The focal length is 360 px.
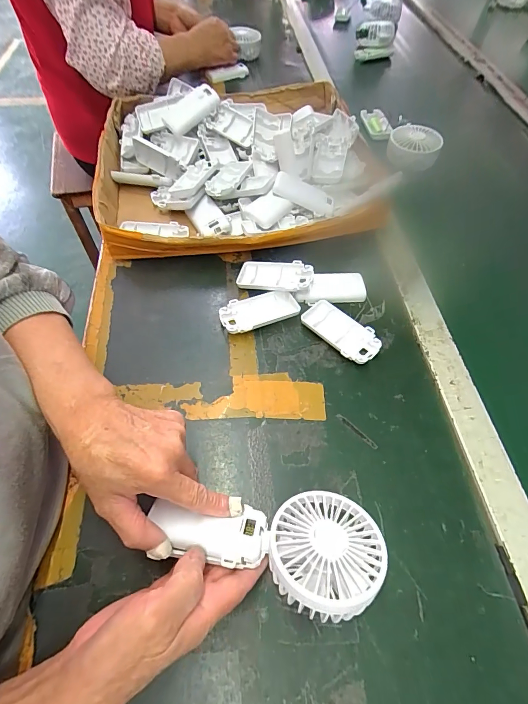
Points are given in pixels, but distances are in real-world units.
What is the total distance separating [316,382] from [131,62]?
0.642 meters

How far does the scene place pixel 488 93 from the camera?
0.822 m

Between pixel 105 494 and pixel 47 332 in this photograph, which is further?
pixel 47 332

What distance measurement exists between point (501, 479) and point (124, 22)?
86.3 cm

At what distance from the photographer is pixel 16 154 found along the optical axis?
1802 mm

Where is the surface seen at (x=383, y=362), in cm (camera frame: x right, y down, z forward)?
(14.1, 1.2, 42.3)

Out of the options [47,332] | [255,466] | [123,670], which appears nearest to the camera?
[123,670]

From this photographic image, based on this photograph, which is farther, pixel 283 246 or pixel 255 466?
pixel 283 246

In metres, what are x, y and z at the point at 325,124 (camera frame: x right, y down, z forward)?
(0.105, -0.388, 0.614)

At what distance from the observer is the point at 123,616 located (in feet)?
0.701

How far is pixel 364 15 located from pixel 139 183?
3.123ft

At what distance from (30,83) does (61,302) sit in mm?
2356

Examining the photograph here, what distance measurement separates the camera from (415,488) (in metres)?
0.348

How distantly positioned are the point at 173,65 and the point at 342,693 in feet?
3.609

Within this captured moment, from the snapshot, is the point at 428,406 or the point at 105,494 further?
the point at 428,406

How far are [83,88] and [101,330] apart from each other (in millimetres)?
533

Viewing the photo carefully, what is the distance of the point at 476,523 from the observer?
0.332m

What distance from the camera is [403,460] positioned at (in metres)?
0.361

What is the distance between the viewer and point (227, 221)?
0.503 meters

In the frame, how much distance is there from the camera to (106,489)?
0.841 ft

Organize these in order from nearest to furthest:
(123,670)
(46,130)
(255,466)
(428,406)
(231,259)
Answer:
(123,670) < (255,466) < (428,406) < (231,259) < (46,130)

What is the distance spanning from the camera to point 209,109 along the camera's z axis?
0.571 meters

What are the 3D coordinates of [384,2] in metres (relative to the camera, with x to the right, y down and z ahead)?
(0.319, -0.922, 0.951)
